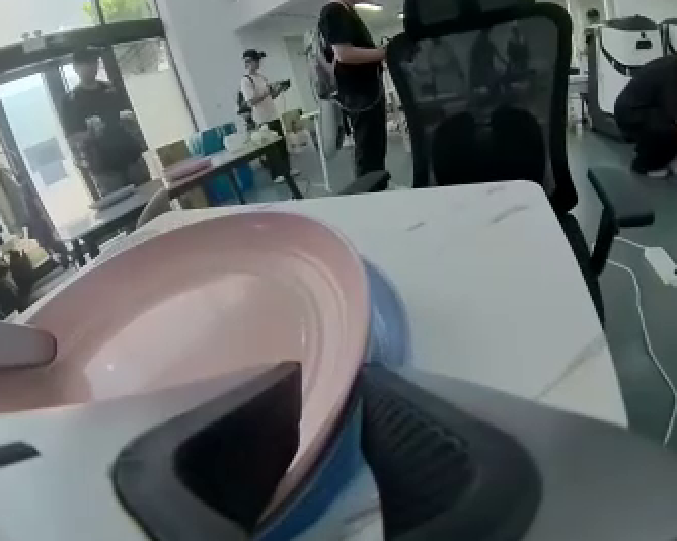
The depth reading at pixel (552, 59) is 0.552 metres.
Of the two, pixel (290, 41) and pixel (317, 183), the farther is pixel (290, 41).
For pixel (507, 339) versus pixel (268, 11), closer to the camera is pixel (507, 339).
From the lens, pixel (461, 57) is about 0.661 metres away.
